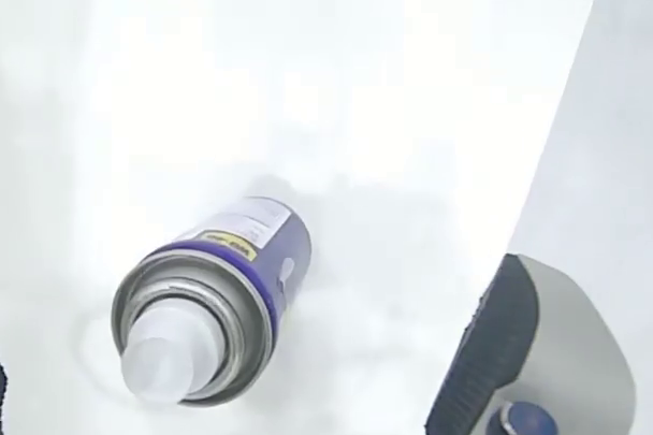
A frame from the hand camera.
**Is the lid narrower than a width of 10 millimeters? Format: JSON**
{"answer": false}

**As the camera sees it, how much left or right, up or down, and forward or back does the lid seen at 173,357 need to travel to get to the spray can seen at 197,313? [mm] Count left and down and forward as positive. Format: JSON**
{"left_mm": -4, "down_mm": -8, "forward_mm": 6}

